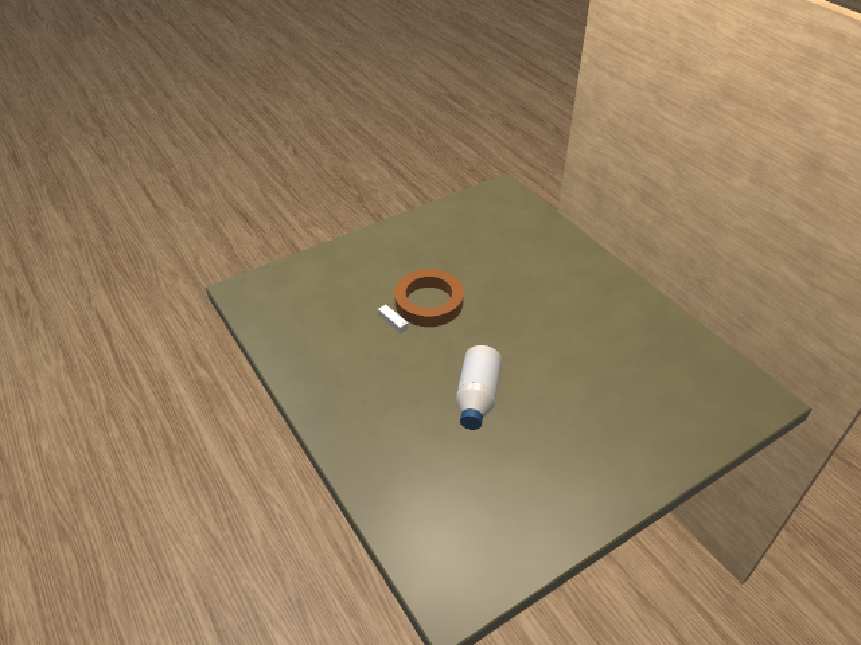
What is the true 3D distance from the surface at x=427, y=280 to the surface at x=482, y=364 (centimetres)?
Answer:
24.0 cm.
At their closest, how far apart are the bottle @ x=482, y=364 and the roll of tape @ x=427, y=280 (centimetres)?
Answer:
9.7 cm.
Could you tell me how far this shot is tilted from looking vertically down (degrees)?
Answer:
45 deg.
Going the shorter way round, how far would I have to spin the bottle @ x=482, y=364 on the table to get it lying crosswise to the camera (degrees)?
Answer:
79 deg.
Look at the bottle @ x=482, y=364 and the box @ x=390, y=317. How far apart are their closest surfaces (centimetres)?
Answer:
12.0 cm.
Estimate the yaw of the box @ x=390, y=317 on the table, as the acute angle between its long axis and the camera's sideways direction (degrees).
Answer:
49 deg.
